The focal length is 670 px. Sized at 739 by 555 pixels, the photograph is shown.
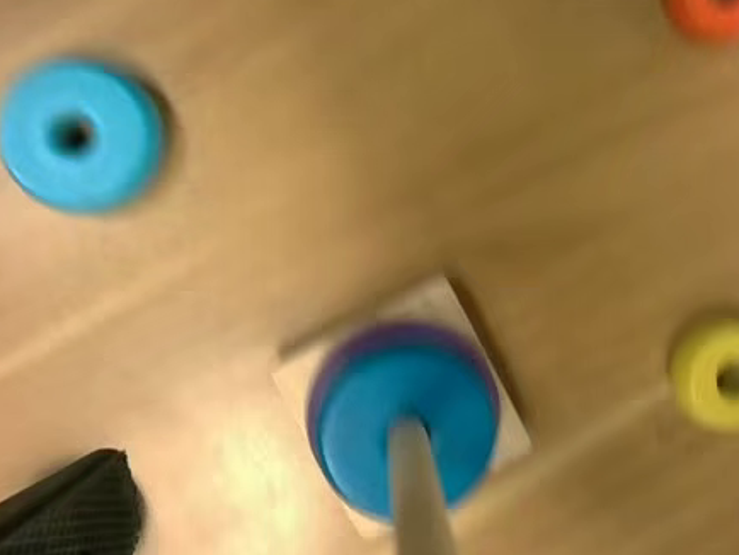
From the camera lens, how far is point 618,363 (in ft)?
0.989

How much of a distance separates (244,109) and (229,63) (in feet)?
0.068

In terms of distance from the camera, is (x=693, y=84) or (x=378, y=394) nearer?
(x=378, y=394)

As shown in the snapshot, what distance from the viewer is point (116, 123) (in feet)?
0.900

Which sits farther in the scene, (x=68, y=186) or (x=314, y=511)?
(x=314, y=511)

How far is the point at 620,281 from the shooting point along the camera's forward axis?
0.299 meters

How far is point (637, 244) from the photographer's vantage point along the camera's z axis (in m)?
0.298

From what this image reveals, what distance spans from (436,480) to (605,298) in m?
0.152

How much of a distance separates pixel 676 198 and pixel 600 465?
0.130 m

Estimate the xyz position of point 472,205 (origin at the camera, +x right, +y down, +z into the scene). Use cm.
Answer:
(4.6, -3.2, 29.6)

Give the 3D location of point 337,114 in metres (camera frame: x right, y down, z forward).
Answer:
(-0.013, -0.071, 0.294)

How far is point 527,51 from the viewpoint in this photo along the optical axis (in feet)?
0.957

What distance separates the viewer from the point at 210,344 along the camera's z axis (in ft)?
0.985

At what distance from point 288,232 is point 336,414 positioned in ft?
0.302

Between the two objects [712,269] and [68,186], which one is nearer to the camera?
[68,186]

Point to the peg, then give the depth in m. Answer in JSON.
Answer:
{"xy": [421, 538], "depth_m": 0.150}

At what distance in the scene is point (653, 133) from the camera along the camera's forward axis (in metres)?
0.295

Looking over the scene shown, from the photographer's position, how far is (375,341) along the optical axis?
10.14 inches

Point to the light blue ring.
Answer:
(82, 137)
